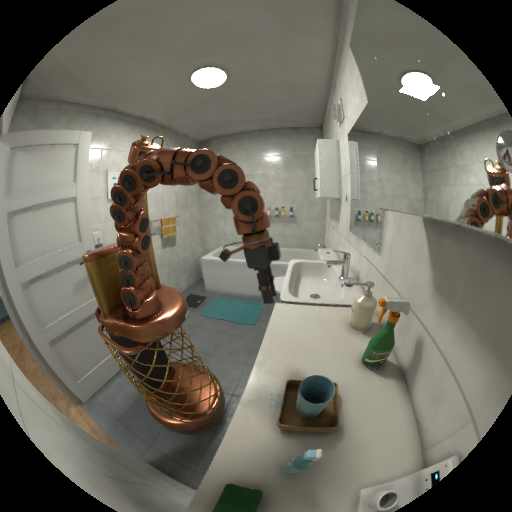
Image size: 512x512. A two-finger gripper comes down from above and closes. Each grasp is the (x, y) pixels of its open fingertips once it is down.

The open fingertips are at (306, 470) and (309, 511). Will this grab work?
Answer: No

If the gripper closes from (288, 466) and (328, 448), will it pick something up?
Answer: Yes

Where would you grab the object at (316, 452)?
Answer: [[305, 469], [311, 445]]

